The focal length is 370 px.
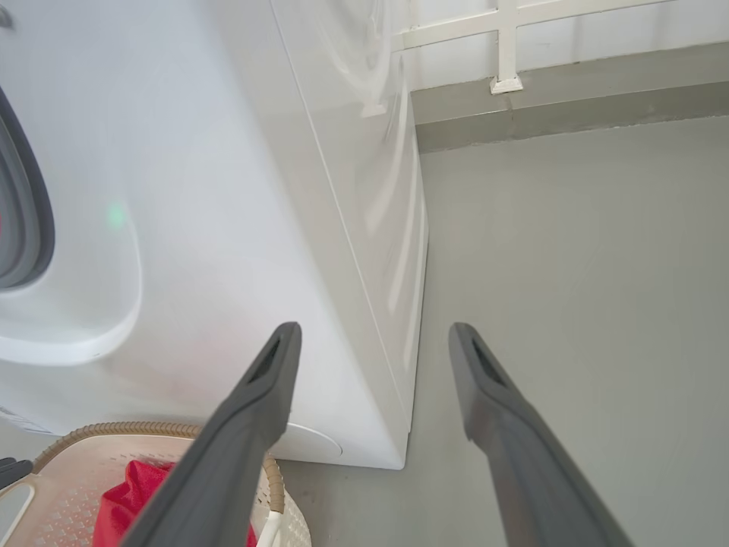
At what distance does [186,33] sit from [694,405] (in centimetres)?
55.3

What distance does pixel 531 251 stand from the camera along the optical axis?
638mm

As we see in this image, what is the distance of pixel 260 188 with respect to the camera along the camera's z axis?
0.543 ft

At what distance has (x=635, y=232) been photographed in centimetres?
61.5

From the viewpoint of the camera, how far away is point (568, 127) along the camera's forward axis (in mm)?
904

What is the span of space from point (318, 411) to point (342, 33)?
284mm

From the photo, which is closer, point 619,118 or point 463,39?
point 619,118

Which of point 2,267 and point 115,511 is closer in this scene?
point 2,267

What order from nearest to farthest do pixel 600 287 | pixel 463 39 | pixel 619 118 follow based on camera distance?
pixel 600 287 → pixel 619 118 → pixel 463 39

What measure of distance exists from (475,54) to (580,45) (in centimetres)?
28.9

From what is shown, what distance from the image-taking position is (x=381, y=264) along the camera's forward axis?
327 millimetres

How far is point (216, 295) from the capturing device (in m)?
0.223

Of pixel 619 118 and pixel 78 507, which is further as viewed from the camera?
pixel 619 118

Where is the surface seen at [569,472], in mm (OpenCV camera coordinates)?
(35, 34, 60)

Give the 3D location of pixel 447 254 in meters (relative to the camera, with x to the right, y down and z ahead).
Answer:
(0.148, -0.032, 0.674)

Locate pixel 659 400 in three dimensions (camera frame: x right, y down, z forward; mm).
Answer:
(338, 145, 407)

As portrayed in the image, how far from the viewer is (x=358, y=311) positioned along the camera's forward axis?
0.841 feet

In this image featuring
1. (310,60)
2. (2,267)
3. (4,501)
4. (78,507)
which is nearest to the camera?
(310,60)

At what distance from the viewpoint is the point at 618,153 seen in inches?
31.49

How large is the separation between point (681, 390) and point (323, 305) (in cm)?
45.1

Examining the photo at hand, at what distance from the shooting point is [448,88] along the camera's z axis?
1.121 meters

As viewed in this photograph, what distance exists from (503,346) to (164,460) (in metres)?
0.444

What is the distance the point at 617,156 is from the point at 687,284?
1.276ft
